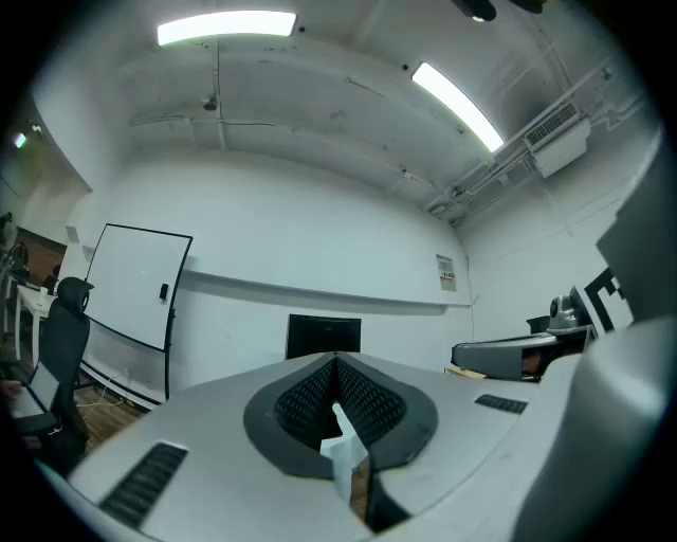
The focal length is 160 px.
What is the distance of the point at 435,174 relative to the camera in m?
1.876

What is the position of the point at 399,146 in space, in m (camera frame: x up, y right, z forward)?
(1.555, 0.769, 1.614)

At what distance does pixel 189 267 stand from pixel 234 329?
662mm

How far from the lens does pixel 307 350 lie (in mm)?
771

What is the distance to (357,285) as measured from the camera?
1.566 metres

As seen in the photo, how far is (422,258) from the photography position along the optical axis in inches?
80.08

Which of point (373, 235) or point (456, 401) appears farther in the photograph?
point (373, 235)

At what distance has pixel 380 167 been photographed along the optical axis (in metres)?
1.818

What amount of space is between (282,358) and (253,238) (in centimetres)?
110.2

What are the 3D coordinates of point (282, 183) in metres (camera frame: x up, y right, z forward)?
(0.984, -0.610, 1.606)

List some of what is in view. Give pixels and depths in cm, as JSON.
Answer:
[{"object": "monitor", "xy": [323, 336], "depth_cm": 81.8}]

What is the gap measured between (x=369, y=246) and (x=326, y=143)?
1.314 meters

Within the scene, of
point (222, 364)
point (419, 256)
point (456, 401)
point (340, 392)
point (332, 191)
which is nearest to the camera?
point (456, 401)

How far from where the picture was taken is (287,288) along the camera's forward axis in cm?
140.2

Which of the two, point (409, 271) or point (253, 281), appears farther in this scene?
point (409, 271)

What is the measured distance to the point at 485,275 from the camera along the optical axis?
2107 millimetres

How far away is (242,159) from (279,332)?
2011mm

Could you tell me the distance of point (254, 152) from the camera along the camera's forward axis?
1606mm
